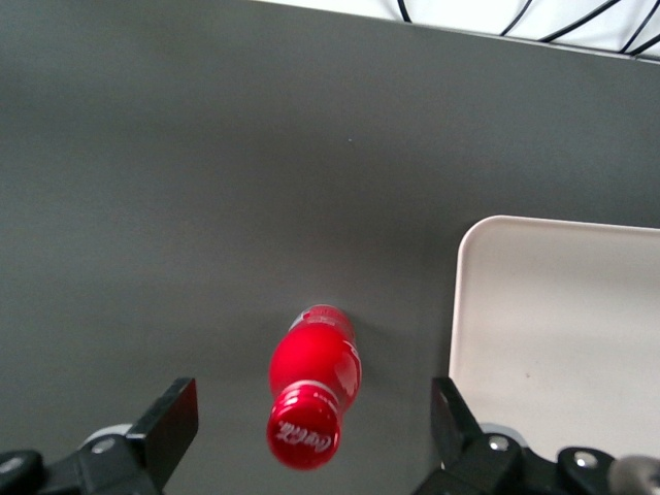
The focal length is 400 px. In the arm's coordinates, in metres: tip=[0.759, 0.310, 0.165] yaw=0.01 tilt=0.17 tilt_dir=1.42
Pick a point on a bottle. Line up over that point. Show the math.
Bottle: at (315, 373)
Where the gripper would land: (309, 384)
Offset right in the picture ≈ 0.002 m
Offset up in the picture ≈ -0.001 m
Picture right, in the arm's axes = (cos(yaw), sin(yaw)) = (cos(0.01), sin(0.01)) = (1.000, 0.010)
Picture up, in the arm's axes = (-sin(yaw), cos(yaw)) = (-0.010, 1.000)
Move = offset right × picture right + offset up × picture up = 0.002 × (1.000, 0.010) + (-0.001) × (-0.010, 1.000) = (0.002, -0.001) m
Target = tip + move = (0.759, 0.310) + (0.002, -0.001) = (0.761, 0.309) m
Length of the move = √(0.002² + (-0.001)²) = 0.002 m
Lined up before the move (within 0.02 m)? 0.002 < 0.02, so yes
